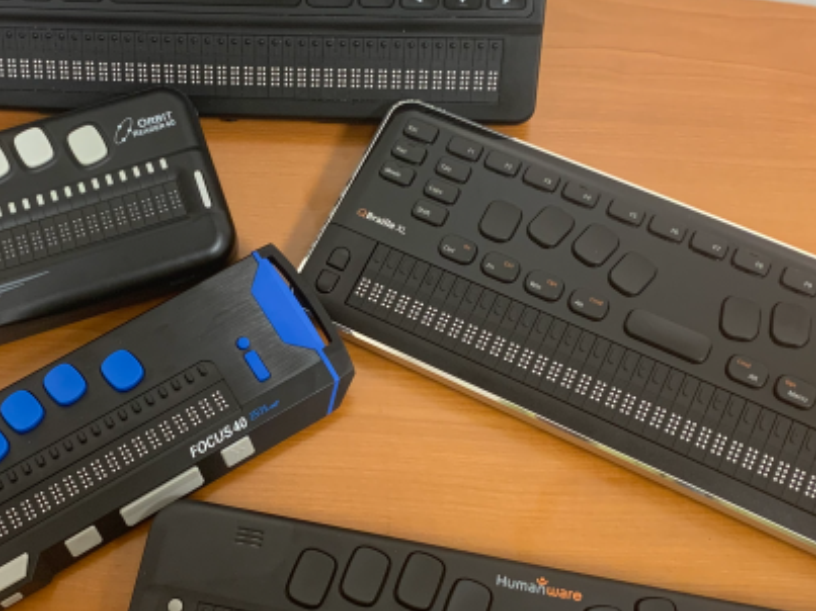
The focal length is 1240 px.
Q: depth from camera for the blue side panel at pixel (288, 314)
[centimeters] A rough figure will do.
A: 51 centimetres.
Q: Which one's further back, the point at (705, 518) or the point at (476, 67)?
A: The point at (476, 67).
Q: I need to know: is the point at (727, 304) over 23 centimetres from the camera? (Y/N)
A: Y.
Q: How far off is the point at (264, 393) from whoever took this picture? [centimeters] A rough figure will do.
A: 50 centimetres.
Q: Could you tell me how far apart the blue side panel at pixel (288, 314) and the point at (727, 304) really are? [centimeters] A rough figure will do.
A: 18 centimetres.
